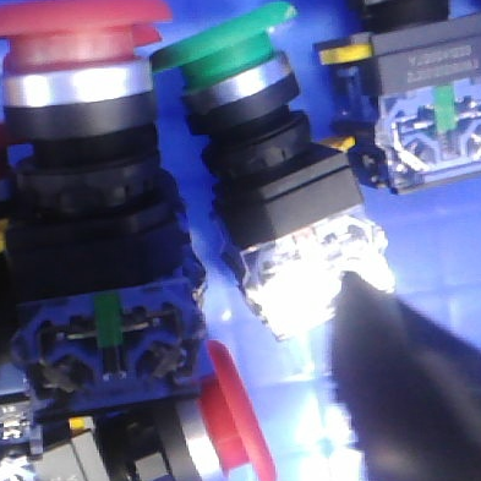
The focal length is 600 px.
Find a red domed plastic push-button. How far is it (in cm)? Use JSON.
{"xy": [224, 404], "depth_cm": 14.4}
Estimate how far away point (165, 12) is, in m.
0.11
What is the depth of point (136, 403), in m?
0.12
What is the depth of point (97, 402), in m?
0.12
